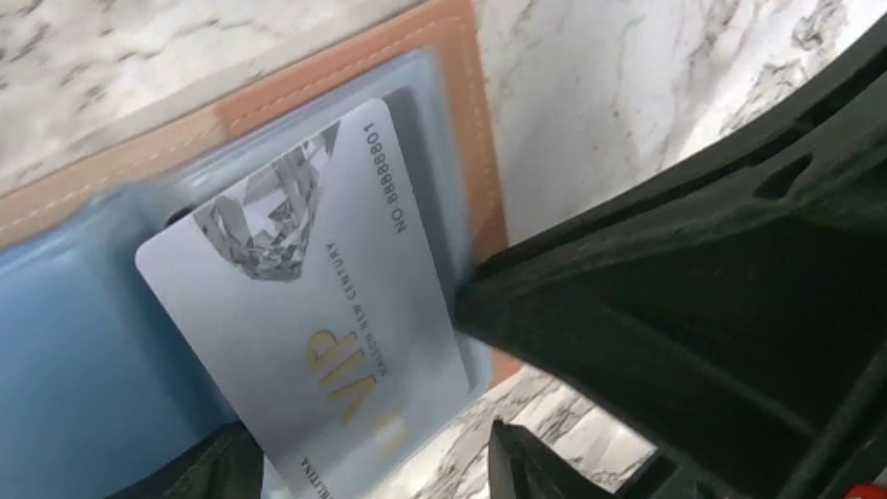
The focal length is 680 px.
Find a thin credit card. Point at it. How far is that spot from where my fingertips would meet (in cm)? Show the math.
Where the fingertips would meet: at (373, 439), depth ≈ 14.9 cm
Thin credit card: at (301, 285), depth ≈ 13.3 cm
Ahead = object depth − fingertip depth = 13.3 − 14.9 = -1.6 cm
Right of the fingertips ≈ -1.3 cm
Down from the fingertips ≈ -3.2 cm
Straight-line distance = √(ahead² + right² + down²) = √((-1.6)² + (-1.3)² + (-3.2)²) = 3.8 cm
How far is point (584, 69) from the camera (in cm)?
17.3
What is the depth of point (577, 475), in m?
0.11
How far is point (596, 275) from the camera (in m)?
0.13
